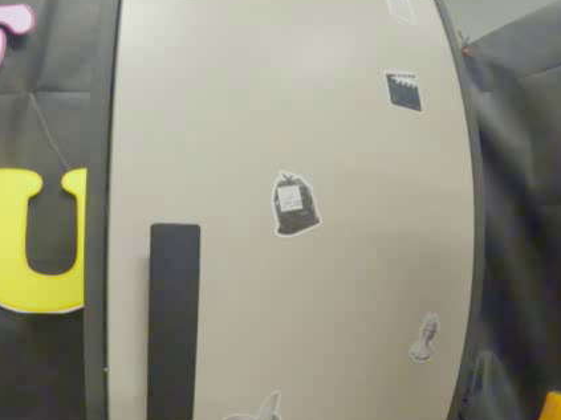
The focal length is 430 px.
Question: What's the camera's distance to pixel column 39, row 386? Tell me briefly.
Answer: That's 70.0 centimeters.

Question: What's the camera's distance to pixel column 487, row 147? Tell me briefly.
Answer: That's 72.7 centimeters.

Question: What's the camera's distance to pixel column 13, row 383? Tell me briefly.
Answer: That's 67.8 centimeters.

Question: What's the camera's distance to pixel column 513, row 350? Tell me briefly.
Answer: That's 68.3 centimeters.

